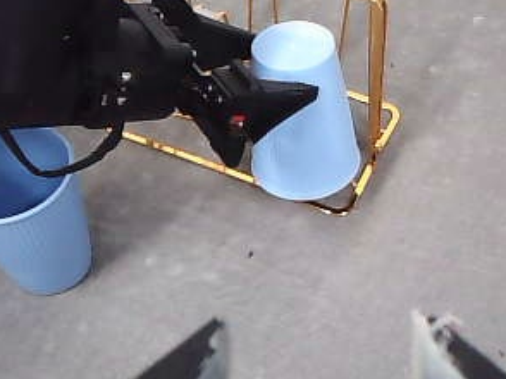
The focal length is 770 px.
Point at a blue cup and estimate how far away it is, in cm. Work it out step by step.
Location: (308, 155)
Edges: (306, 21), (306, 198)
Size in pixels = 198 - 21 = 177 px
True size: about 12.5 cm
Depth = focal length * true size / size in pixels = 770 * 12.5 / 177 = 54.4 cm
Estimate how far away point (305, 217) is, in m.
0.599
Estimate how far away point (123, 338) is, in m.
0.535
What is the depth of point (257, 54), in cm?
49.6
